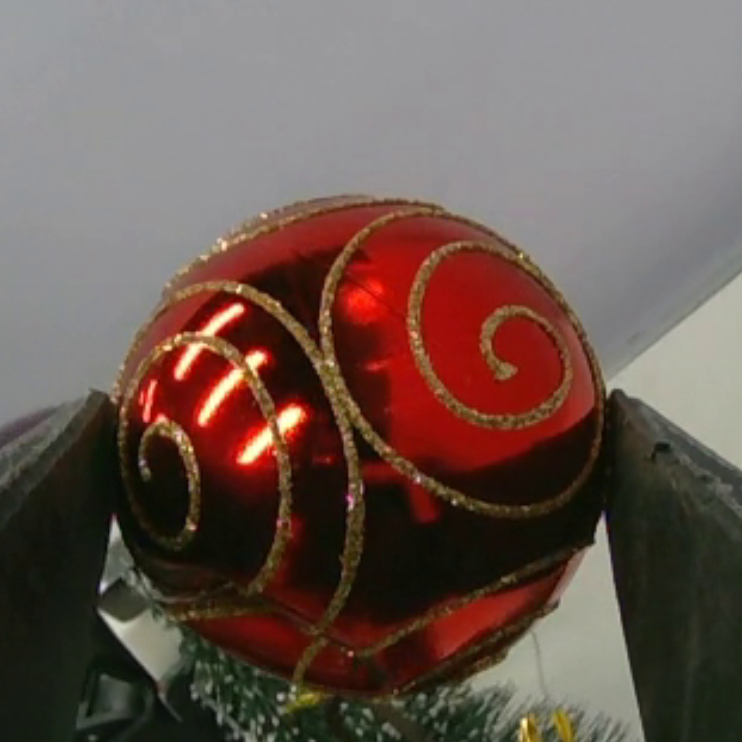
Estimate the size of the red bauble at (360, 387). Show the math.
Real size ≈ 6.8 cm
Opposite edges: (360, 199), (360, 693)
Apparent size = 693 - 199 = 494 px
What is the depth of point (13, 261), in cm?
65.1
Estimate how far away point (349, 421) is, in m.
0.113
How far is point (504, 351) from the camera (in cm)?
12.4
